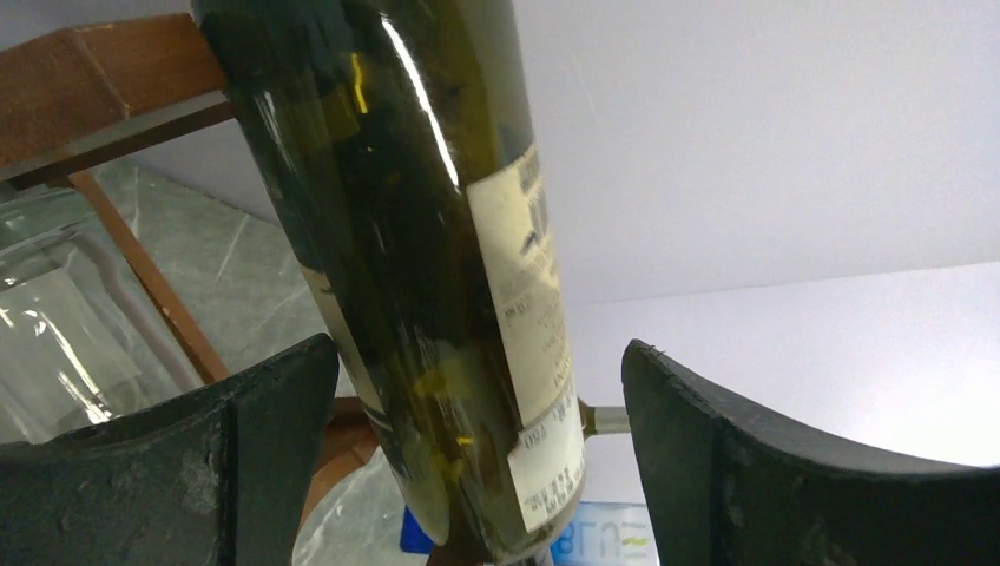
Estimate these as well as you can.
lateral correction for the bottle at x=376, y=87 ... left
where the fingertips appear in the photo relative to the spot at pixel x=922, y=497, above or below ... above
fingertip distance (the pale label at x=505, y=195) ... 0.050 m
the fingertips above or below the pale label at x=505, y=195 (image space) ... below
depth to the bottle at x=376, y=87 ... 0.097 m
